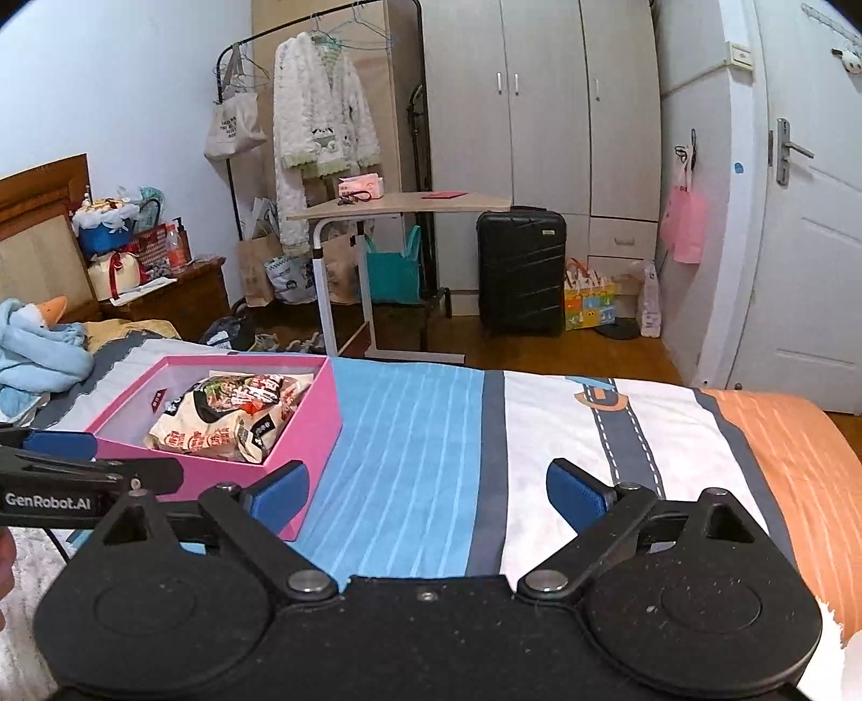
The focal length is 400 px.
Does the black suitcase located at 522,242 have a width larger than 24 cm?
Yep
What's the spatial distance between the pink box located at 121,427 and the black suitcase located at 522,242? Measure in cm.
Approx. 145.3 cm
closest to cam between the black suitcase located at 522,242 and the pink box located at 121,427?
The pink box
